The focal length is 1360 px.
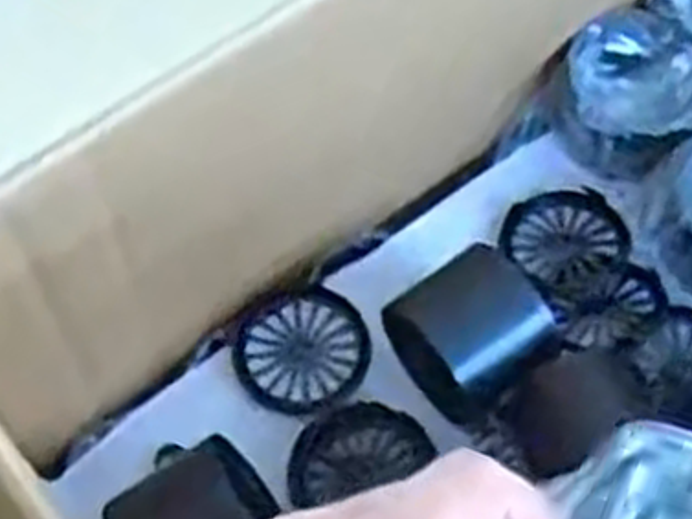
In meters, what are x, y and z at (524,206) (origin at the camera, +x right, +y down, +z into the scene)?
(0.079, -0.024, 0.599)

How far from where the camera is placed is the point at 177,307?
551 mm

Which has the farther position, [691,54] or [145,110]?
[691,54]

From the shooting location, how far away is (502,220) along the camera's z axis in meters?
0.600

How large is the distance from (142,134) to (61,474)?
176 millimetres

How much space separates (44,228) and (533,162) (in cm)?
25.3

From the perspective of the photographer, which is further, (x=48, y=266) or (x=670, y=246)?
(x=670, y=246)

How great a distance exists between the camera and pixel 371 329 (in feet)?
1.887

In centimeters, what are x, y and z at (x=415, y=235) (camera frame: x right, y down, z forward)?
(3.1, -1.1, 59.9)

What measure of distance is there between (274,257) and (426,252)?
0.069 meters

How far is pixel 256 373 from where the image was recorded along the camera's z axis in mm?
570

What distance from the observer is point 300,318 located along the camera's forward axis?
1.908 feet

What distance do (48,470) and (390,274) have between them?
0.528ft

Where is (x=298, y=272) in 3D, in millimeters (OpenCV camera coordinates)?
(-20, 5, 589)

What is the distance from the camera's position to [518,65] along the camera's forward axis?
0.589 metres

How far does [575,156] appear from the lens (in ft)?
2.037

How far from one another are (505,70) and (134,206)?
19.5 centimetres

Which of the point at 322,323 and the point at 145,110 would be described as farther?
the point at 322,323

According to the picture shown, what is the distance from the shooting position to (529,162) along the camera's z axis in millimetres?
615

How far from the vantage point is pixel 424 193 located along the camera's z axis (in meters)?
0.612

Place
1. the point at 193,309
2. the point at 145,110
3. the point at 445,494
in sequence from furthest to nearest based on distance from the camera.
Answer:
the point at 193,309 > the point at 145,110 > the point at 445,494

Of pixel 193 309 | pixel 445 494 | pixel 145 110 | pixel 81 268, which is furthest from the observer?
pixel 193 309

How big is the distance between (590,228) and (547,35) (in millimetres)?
87
